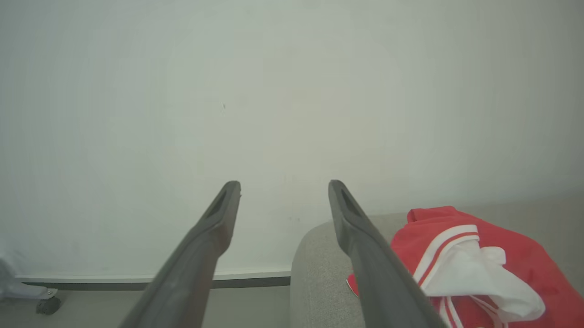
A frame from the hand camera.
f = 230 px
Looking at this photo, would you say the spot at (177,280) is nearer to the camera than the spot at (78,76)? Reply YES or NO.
YES
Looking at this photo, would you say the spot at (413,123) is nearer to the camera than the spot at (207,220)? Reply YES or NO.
NO
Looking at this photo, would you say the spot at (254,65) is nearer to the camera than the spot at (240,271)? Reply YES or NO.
YES
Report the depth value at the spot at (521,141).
528 mm
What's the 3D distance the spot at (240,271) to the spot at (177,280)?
730 mm
